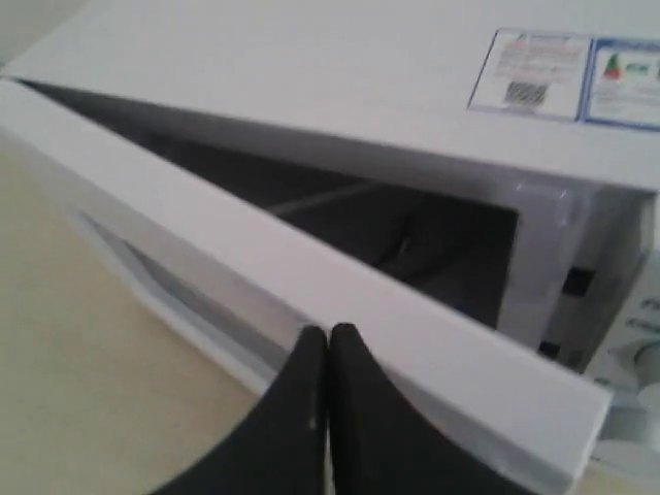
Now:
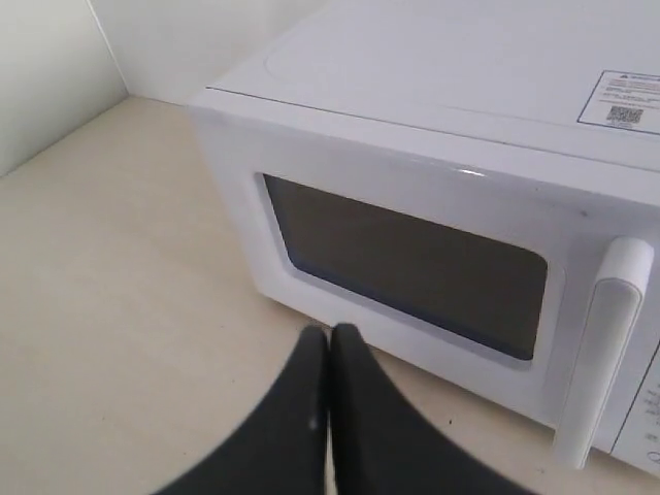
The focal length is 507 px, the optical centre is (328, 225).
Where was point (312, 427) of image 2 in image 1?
on the gripper
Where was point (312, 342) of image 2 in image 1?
on the gripper
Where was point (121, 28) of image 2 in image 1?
out of view
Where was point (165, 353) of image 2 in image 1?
[31, 386]
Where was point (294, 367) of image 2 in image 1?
on the gripper
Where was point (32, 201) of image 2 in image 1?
out of view
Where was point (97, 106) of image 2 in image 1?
out of view
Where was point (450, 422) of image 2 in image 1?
hidden
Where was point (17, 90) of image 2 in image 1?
out of view
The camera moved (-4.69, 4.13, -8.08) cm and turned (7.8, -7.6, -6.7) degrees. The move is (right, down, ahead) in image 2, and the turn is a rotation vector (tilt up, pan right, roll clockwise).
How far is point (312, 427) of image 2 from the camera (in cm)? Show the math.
Match in image 1: it moves with the camera, so can't triangulate
Estimated depth ≈ 7.5 cm
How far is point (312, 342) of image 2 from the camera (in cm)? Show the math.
Match in image 1: it moves with the camera, so can't triangulate
Estimated depth ≈ 10.5 cm
